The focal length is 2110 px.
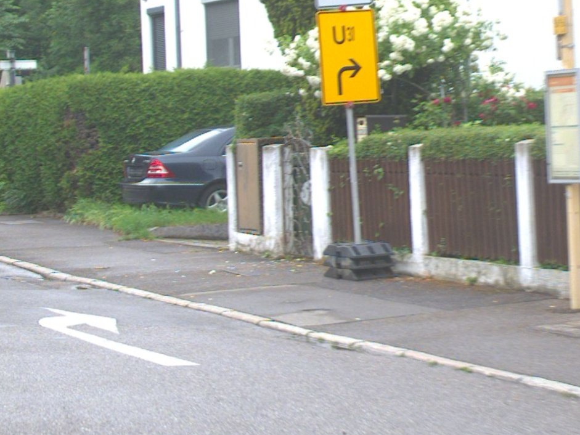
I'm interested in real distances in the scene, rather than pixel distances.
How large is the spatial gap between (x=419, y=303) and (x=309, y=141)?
19.7 ft

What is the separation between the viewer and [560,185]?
1767 cm

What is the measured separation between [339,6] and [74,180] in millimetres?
12549

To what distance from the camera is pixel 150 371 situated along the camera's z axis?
13.5 metres

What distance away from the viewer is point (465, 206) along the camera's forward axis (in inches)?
787

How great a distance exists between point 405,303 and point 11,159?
57.0 ft

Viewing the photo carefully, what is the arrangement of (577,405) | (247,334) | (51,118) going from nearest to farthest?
1. (577,405)
2. (247,334)
3. (51,118)

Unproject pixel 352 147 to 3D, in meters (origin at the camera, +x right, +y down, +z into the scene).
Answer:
(0.66, -0.73, 22.16)

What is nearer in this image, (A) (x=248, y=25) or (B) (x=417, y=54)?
(B) (x=417, y=54)

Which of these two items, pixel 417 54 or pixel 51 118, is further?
pixel 51 118

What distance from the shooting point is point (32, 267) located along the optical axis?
24.2 m

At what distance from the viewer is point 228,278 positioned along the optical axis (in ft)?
69.5

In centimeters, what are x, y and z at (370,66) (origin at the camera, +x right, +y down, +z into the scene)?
(77, -144, 2035)

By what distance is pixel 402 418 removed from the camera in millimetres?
11409

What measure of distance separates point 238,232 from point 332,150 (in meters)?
6.64

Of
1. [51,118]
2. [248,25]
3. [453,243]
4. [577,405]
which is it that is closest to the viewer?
[577,405]

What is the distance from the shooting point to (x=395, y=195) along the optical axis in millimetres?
20807

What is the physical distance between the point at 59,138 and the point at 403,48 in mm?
10918

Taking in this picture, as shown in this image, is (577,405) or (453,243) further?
(453,243)

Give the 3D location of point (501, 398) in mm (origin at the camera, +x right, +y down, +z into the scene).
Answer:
(1228, 1045, 12271)

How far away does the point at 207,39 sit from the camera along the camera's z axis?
40763mm

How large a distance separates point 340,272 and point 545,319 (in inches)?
203

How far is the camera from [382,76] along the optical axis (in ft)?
66.8
